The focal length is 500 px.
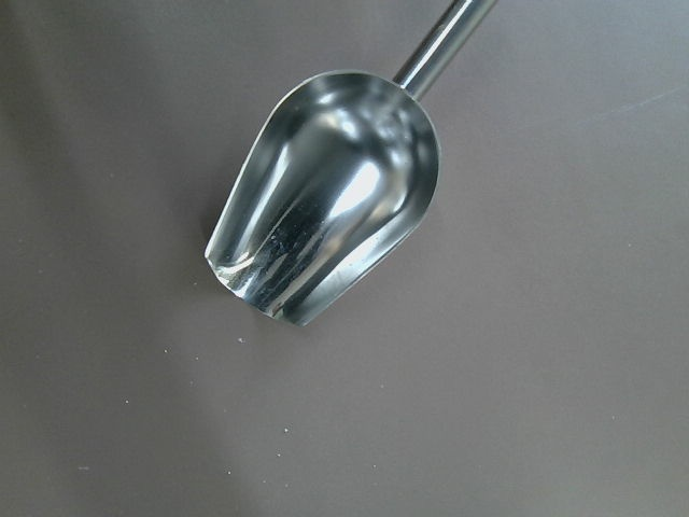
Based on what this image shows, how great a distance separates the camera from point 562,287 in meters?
0.324

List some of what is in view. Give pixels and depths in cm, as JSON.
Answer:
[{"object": "metal scoop", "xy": [323, 232], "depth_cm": 27.6}]

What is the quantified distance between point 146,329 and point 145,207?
71 mm

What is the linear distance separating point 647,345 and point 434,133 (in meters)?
0.215

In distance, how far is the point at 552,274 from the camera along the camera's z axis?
32.3 centimetres

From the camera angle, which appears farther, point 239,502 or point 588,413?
point 588,413

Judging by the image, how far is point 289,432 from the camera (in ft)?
1.007

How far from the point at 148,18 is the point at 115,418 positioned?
23.1cm

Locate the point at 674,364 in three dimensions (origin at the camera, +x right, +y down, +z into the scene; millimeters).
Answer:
(224, 73, 339)

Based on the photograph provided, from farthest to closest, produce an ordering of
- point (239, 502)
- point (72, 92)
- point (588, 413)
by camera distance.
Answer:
1. point (588, 413)
2. point (239, 502)
3. point (72, 92)

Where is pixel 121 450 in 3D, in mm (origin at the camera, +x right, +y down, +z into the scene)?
(-133, 115, 295)

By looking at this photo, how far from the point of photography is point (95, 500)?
0.966ft

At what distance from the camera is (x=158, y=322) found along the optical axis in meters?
0.292

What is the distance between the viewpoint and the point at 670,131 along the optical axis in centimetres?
32.6

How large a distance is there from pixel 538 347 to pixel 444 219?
0.106 metres

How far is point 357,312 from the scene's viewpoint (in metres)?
0.308

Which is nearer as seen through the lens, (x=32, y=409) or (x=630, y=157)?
(x=32, y=409)

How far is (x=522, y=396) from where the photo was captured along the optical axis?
326 mm
